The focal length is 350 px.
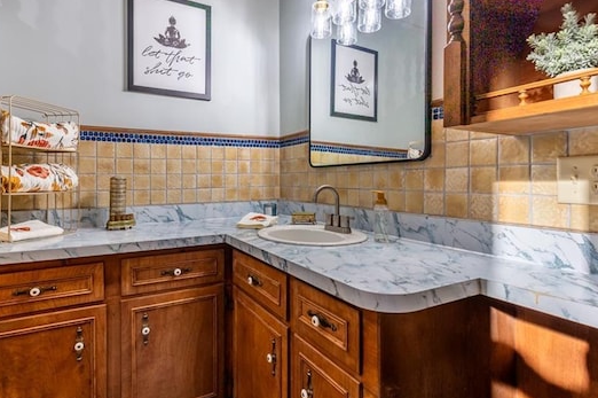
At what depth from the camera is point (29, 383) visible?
1.18 meters

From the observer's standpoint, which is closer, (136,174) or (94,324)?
(94,324)

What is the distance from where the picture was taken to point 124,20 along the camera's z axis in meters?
1.74

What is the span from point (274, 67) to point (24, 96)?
4.54 feet

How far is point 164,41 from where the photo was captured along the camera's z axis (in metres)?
1.85

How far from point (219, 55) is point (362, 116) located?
1005mm

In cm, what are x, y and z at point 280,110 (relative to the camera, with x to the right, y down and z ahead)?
(-13, -59, 226)

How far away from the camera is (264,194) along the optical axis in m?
2.22

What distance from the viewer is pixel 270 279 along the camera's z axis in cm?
118

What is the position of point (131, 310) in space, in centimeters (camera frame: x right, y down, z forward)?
(-66, 44, 135)

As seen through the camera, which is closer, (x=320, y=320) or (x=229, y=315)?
(x=320, y=320)

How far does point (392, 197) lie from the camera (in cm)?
147

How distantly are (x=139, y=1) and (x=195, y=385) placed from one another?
1925 millimetres

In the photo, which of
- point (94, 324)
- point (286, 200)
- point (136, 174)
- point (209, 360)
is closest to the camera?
point (94, 324)

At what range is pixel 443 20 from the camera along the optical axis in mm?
1250

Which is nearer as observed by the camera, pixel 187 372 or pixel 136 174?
pixel 187 372

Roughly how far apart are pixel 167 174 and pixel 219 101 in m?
0.55

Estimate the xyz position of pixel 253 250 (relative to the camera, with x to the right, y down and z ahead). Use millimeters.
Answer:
(-167, 185, 1253)

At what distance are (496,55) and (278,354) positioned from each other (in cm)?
111

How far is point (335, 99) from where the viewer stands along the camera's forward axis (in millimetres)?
1777

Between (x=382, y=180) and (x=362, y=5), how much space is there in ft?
2.57

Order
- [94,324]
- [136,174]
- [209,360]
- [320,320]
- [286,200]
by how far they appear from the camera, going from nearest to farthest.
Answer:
[320,320]
[94,324]
[209,360]
[136,174]
[286,200]

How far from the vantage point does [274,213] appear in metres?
2.14
